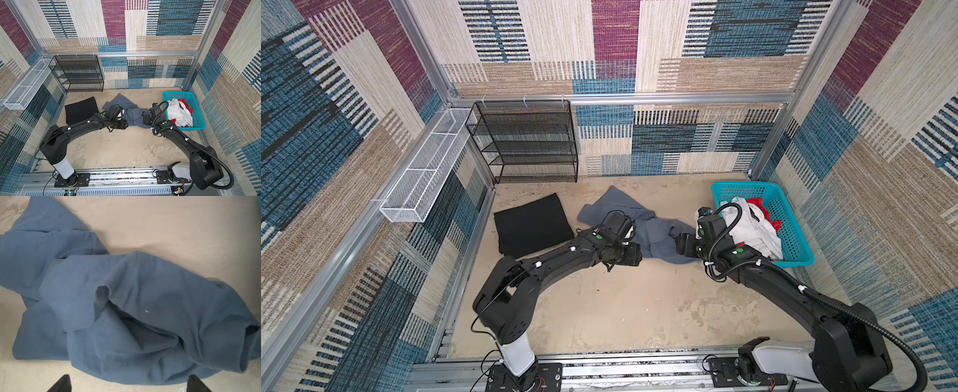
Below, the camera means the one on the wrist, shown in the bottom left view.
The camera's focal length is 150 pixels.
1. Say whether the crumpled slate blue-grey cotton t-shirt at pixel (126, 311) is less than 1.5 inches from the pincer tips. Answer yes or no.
no
